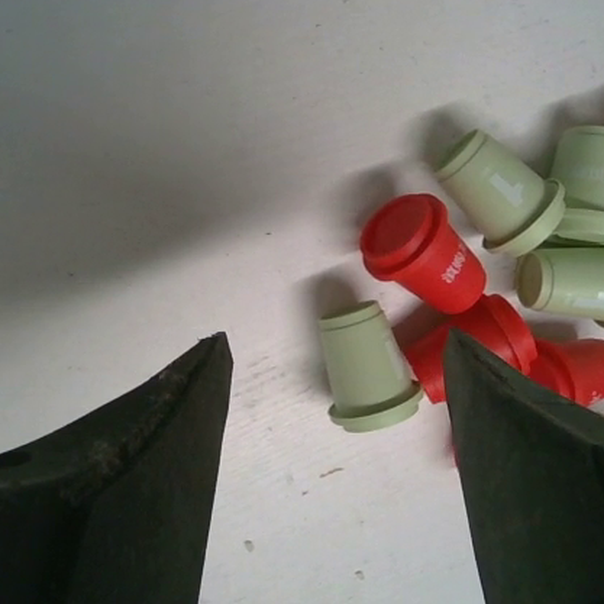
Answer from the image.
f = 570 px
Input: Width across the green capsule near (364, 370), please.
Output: 2.9 centimetres wide.
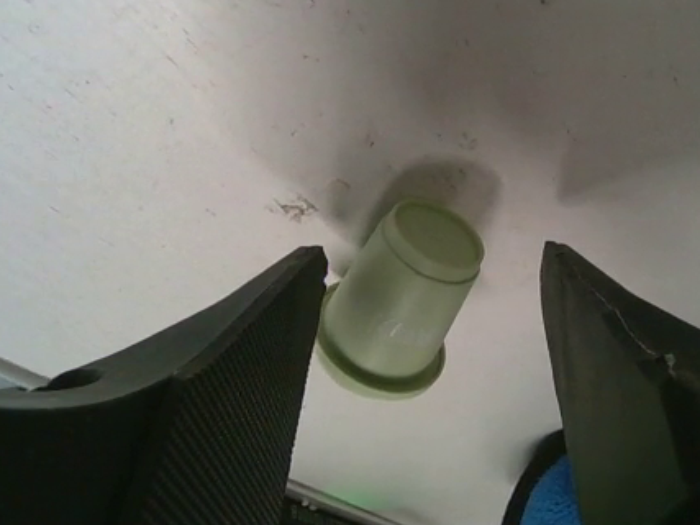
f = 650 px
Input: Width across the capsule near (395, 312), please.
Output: 2.8 centimetres wide.
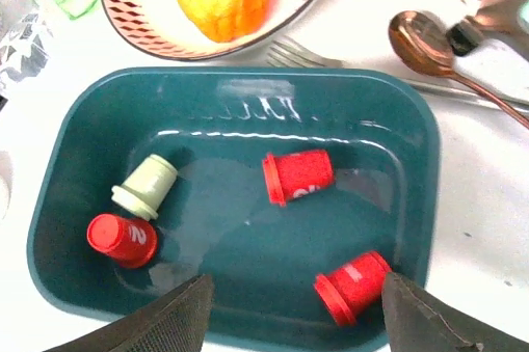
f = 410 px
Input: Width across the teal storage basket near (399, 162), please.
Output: 16.3 centimetres wide.
